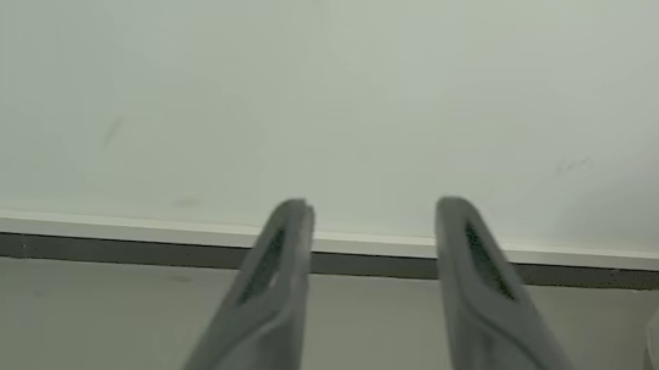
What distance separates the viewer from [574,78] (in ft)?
2.261

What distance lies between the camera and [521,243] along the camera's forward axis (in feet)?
2.730

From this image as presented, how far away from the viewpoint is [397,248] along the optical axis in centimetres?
80.1

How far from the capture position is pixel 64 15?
0.595 metres

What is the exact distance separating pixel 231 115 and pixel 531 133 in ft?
1.200

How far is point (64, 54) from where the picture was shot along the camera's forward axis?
0.618 m

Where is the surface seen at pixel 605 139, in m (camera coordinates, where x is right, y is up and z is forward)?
(0.356, 0.059, 0.745)

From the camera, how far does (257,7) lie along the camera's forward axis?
60.8 cm

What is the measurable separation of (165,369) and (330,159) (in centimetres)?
30.2

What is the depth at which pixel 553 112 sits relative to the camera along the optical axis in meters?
0.715

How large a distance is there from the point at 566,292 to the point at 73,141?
0.703 metres

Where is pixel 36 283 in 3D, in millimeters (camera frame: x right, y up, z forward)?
(-352, -119, 732)

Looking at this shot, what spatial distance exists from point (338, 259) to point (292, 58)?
0.975ft

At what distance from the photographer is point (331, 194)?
29.70 inches

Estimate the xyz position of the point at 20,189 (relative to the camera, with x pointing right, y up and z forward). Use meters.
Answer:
(-0.358, -0.005, 0.705)

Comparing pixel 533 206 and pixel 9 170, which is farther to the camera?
pixel 533 206

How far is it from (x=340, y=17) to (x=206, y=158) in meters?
0.228

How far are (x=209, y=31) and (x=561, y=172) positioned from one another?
477 millimetres

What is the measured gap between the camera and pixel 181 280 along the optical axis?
0.777 metres
